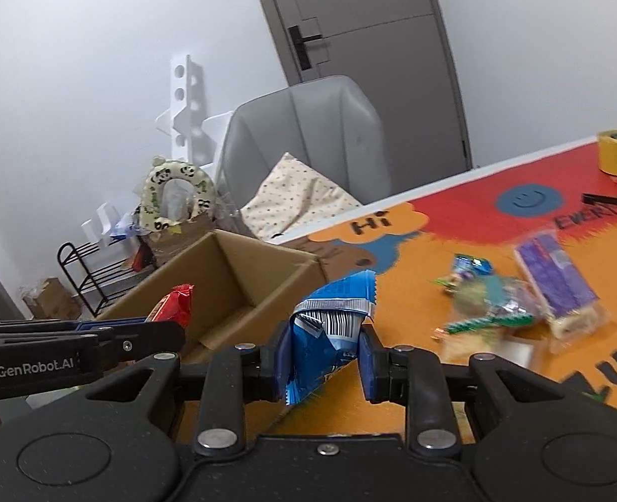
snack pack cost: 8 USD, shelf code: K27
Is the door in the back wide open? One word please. No
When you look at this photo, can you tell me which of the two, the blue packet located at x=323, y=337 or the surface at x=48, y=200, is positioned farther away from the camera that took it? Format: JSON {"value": "surface at x=48, y=200"}
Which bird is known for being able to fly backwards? The hummingbird
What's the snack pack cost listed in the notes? 8 USD
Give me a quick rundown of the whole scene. A black gripper is holding a small wrapped item over a brightly painted table, next to an open cardboard box. More packaged items sit on the right side of the table. Behind it are a grey chair, a dark door and some household clutter against white walls.
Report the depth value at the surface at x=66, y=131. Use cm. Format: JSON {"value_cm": 175}
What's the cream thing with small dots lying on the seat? It looks like a cushion or pillow.
